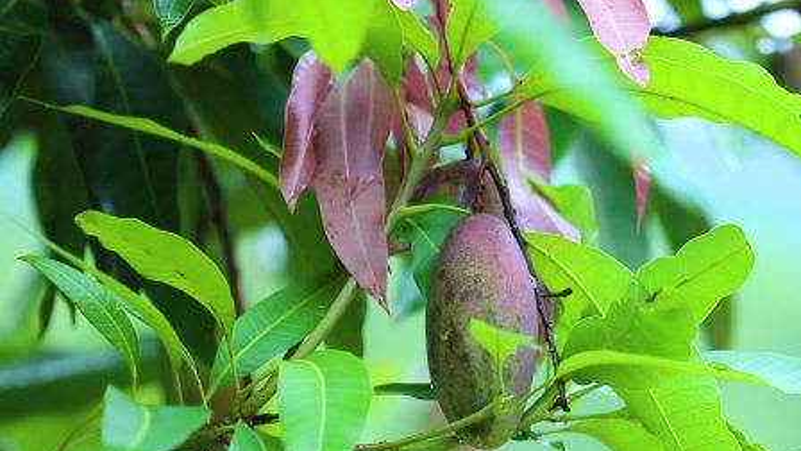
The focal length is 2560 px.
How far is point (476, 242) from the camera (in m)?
1.106
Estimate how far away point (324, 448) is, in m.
1.003
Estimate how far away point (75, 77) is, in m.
1.407
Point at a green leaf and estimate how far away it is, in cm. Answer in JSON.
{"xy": [751, 111], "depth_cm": 112.7}
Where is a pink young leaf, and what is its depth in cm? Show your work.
Pixel: (356, 174)
Opposite edges: (353, 70), (383, 306)
Span in the image = √((383 − 353)² + (306 − 70)²) = 238 px
Physical span ≈ 10.8 cm
Distance = focal length × physical span / span in the image = 2560 × 10.8 / 238 = 116.2 cm
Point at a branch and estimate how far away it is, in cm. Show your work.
Pixel: (519, 240)
Opposite edges: (462, 83), (565, 408)
Span in the image = √((565 − 462)² + (408 − 83)²) = 341 px
Physical span ≈ 15.0 cm
Distance = focal length × physical span / span in the image = 2560 × 15.0 / 341 = 112.6 cm
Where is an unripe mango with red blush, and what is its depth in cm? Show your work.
Pixel: (492, 301)
Opposite edges: (480, 213), (481, 446)
Span in the image = √((481 − 480)² + (446 − 213)²) = 233 px
Physical span ≈ 10.0 cm
Distance = focal length × physical span / span in the image = 2560 × 10.0 / 233 = 109.9 cm
